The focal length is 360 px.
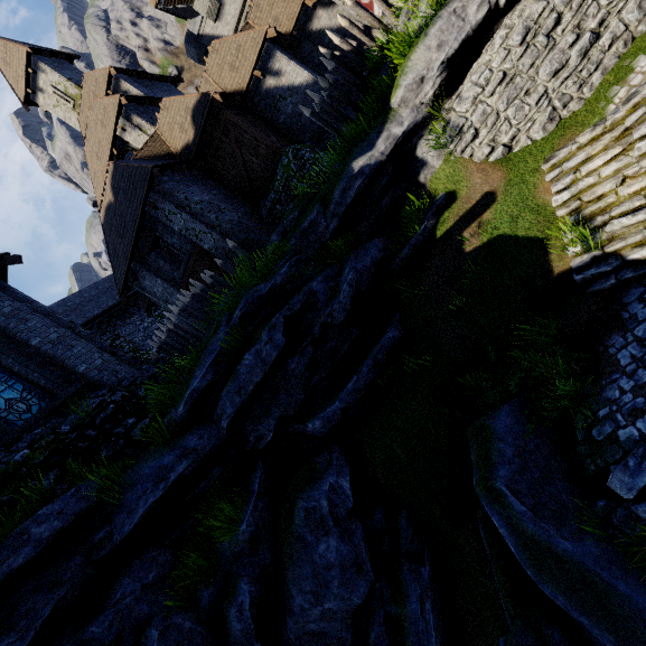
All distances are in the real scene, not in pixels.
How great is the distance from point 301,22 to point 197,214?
39.7ft

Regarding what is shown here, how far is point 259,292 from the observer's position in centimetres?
946

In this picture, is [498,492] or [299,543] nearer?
[498,492]

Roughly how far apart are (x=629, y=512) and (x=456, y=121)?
9.44 m

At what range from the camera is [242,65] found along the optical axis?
58.9ft

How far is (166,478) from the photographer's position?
303 inches

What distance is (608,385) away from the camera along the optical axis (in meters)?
6.12

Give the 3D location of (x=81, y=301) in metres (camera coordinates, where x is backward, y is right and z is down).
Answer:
(-27.47, -18.14, -1.53)

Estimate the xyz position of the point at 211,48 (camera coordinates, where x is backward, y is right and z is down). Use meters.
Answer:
(-19.30, -5.82, -14.25)

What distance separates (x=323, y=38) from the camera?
19142mm

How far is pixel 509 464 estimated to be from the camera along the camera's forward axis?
5.80 meters

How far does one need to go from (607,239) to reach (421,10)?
7644 mm

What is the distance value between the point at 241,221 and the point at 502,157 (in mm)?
10843

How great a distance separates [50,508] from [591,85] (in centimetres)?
1494

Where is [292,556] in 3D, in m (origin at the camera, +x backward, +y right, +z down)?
(-6.96, -0.59, 4.64)

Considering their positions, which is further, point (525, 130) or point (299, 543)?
point (525, 130)

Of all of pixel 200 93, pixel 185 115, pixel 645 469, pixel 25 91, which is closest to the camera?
pixel 645 469

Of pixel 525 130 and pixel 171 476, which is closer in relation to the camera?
pixel 171 476

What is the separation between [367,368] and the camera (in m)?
9.00

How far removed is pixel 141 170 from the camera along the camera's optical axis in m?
15.3

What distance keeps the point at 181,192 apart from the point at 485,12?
1215cm

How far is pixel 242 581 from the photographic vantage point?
22.9 ft

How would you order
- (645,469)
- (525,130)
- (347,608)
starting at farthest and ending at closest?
1. (525,130)
2. (347,608)
3. (645,469)
